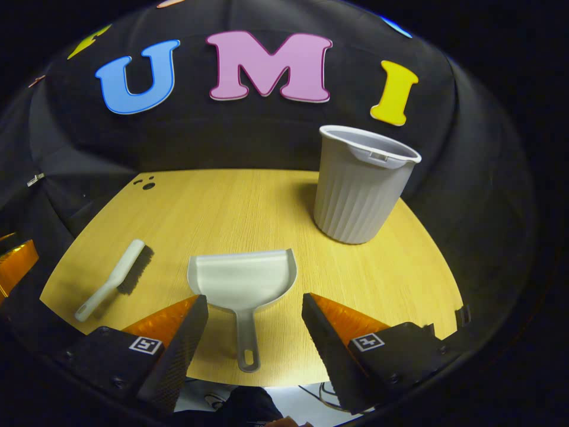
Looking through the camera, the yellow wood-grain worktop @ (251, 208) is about 19.3 in away.
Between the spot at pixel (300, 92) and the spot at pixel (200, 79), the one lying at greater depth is the spot at pixel (300, 92).
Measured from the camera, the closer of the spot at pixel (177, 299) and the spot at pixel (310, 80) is the spot at pixel (177, 299).
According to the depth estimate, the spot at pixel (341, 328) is 3.6 in from the camera.
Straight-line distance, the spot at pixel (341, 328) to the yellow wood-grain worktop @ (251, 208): 16.9 in.
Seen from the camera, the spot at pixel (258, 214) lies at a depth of 18.8 in.
